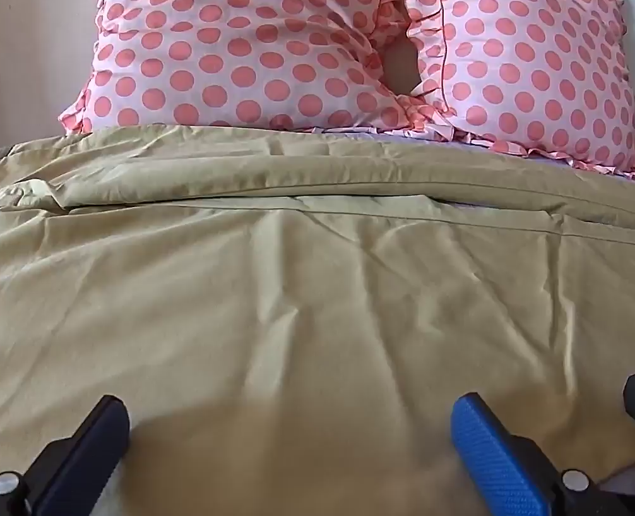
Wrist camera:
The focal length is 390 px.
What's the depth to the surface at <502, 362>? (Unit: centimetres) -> 13.5 centimetres.
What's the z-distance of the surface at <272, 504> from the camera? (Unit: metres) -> 0.086 metres.
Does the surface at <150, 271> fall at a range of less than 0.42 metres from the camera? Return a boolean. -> True
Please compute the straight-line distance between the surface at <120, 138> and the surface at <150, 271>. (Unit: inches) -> 11.4 inches.
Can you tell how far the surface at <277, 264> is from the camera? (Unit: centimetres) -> 19.0 centimetres.
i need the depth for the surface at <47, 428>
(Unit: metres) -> 0.097 metres.
